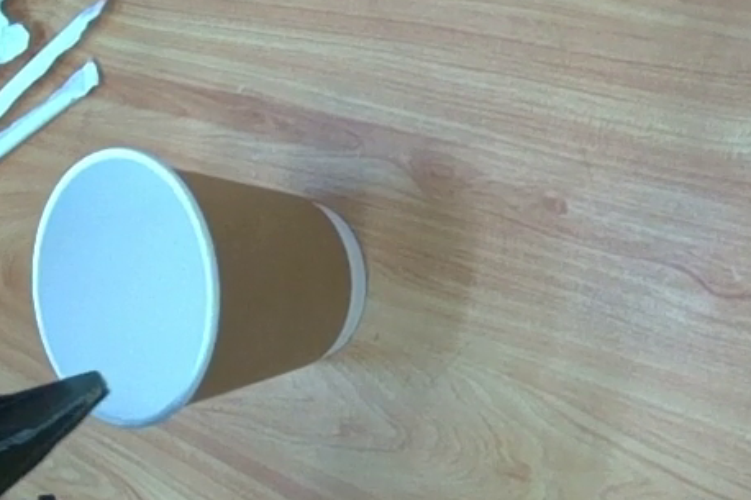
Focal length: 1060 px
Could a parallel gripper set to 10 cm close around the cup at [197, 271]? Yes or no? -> Yes
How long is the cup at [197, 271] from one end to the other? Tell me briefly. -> 11.0 cm or so.
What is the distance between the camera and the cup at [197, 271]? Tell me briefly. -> Close to 31.3 cm.
